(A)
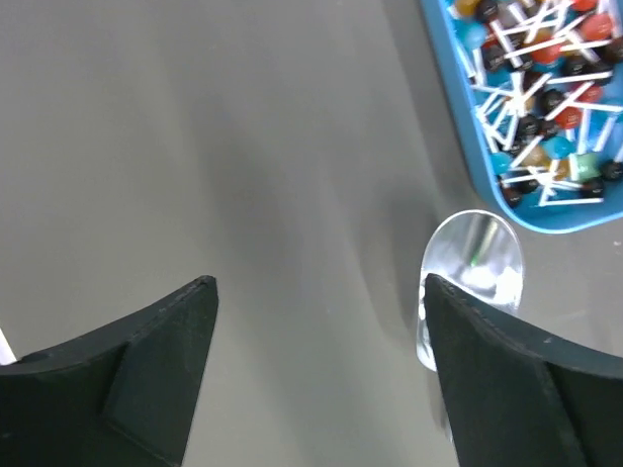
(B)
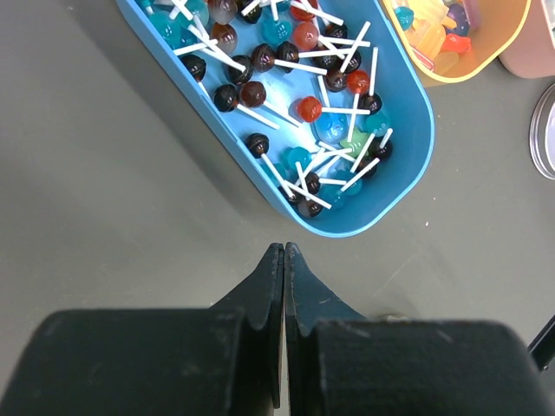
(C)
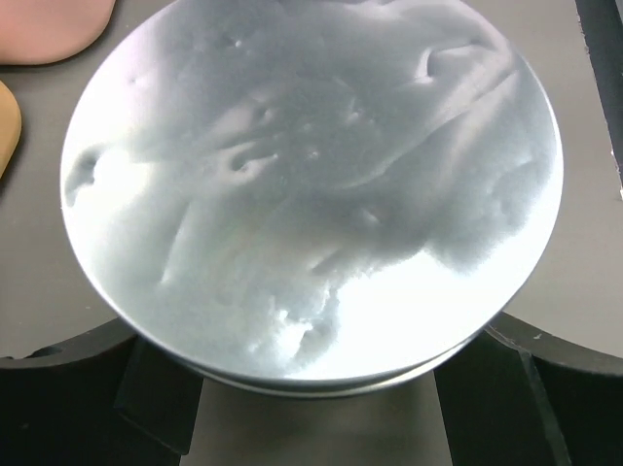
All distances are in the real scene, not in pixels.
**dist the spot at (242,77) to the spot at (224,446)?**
124 millimetres.

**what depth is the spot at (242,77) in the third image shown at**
70 millimetres.

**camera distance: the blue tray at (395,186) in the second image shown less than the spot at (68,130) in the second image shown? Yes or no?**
No.

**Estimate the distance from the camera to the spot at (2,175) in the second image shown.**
160 millimetres.

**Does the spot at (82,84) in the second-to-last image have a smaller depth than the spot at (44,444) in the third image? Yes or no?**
No.

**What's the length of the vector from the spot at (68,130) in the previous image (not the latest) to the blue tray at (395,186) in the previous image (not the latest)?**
177 millimetres.

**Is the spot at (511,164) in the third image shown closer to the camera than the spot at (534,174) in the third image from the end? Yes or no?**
Yes.

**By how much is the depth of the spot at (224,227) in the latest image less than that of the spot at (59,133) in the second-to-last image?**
103 millimetres.

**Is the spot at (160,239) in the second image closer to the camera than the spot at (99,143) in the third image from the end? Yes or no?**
Yes.

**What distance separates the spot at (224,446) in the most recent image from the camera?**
134 millimetres.

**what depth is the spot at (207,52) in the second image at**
163 millimetres.

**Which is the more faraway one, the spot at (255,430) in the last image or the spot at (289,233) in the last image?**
The spot at (255,430) in the last image.

